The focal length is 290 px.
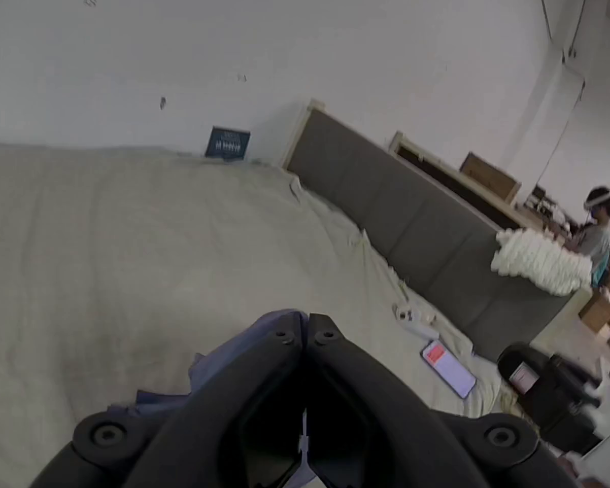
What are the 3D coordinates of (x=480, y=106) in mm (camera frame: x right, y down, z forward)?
(1718, -1255, 2219)

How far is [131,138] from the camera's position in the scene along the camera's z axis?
858 millimetres

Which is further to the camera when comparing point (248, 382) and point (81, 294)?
point (81, 294)

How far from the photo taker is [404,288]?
791 mm

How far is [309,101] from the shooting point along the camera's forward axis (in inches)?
47.02

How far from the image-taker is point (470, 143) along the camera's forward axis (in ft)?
8.510

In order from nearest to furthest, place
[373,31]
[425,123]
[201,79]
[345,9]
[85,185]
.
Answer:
[85,185] → [201,79] → [345,9] → [373,31] → [425,123]

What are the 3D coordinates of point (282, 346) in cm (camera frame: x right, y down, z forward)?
(-0.7, 3.4, 9.2)

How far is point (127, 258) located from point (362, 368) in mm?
576

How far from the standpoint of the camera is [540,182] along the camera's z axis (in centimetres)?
372.2

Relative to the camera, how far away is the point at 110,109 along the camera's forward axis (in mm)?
744

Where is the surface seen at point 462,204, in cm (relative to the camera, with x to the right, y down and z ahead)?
(42.0, -9.3, 69.2)

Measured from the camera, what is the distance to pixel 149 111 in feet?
2.741

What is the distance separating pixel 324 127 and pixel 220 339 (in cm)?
87.5

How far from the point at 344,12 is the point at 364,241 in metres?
0.979

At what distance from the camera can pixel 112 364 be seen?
0.357 meters

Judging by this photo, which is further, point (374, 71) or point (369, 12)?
point (374, 71)

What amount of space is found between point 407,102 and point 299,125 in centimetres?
87.7

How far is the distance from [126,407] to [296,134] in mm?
1139

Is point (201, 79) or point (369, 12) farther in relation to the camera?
point (369, 12)

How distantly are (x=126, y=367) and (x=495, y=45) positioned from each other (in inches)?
118.42

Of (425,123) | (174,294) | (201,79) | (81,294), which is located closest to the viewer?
(81,294)

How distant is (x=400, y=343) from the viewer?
653mm
